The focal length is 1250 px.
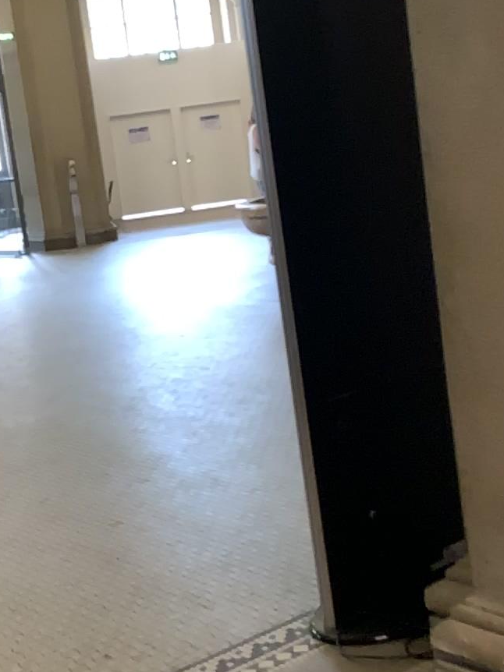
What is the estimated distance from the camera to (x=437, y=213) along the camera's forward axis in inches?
111

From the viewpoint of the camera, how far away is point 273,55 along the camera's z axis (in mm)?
3333

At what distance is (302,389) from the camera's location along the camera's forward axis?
135 inches

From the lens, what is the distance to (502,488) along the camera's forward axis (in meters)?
2.89

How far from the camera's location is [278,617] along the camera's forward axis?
3.79 m

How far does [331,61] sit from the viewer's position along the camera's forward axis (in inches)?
134

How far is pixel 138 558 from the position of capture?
14.5 ft
